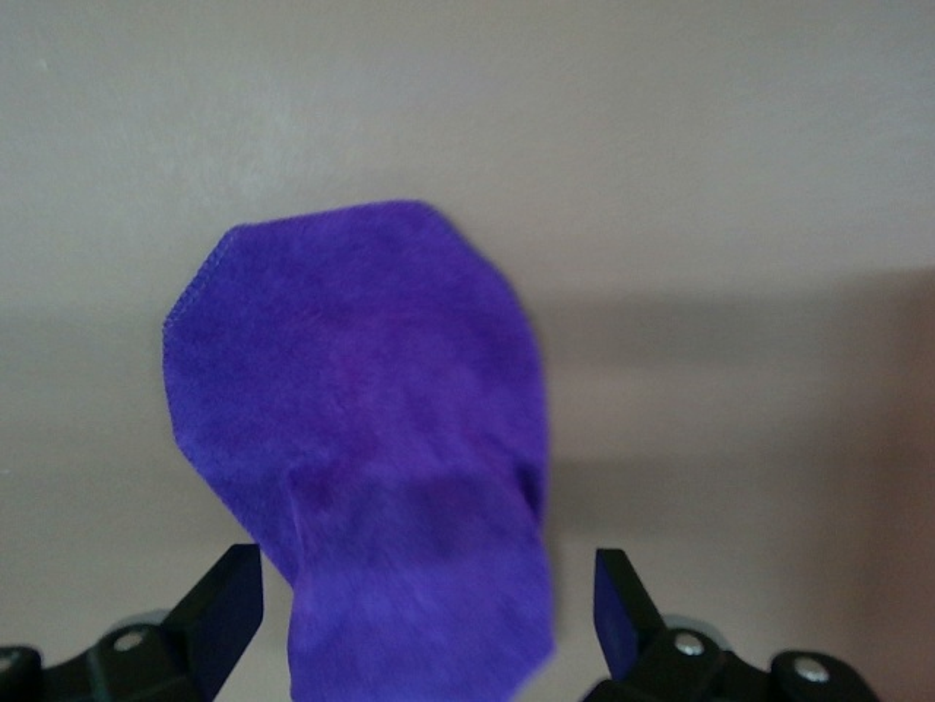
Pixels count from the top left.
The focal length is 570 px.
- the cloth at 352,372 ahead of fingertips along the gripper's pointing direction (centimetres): 8.1
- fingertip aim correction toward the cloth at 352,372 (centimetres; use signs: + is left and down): +3.8, -4.3
